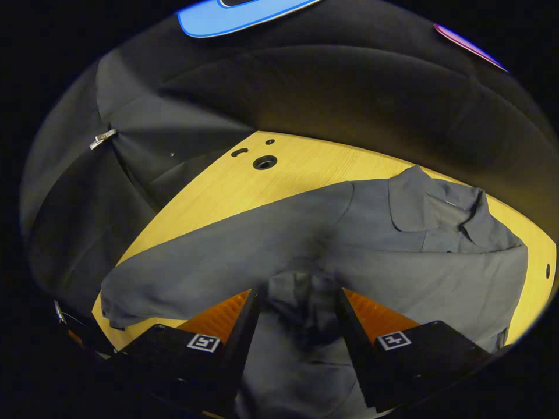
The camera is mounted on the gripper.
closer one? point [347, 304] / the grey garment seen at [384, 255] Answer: Point [347, 304].
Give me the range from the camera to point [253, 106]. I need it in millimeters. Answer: 381 millimetres.
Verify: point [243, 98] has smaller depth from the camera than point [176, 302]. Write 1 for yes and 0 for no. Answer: 0
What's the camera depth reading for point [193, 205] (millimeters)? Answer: 394 millimetres.
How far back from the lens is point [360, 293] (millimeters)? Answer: 189 millimetres.
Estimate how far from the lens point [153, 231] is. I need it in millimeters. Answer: 392 millimetres.
